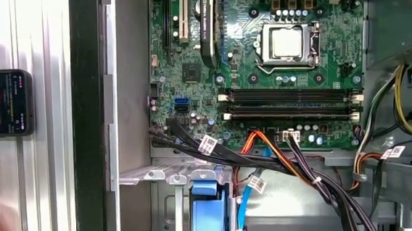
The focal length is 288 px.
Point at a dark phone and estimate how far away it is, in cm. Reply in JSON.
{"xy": [13, 103], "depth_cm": 34.2}
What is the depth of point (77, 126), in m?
0.18
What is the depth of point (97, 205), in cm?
18.3
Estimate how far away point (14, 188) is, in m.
0.36
